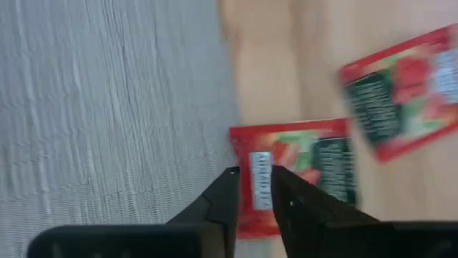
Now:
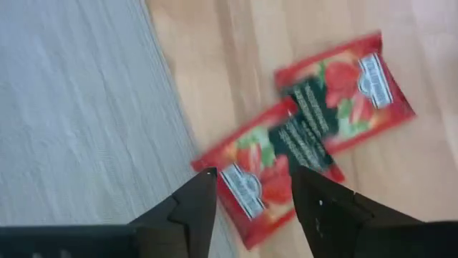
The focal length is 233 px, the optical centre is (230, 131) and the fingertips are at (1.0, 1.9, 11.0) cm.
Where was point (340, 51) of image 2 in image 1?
[413, 45]
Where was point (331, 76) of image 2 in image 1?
[401, 71]
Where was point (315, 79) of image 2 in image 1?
[385, 75]
